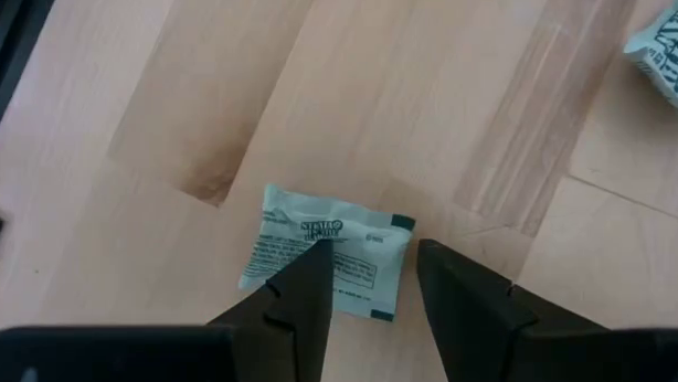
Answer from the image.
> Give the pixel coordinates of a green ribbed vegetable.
Not visible
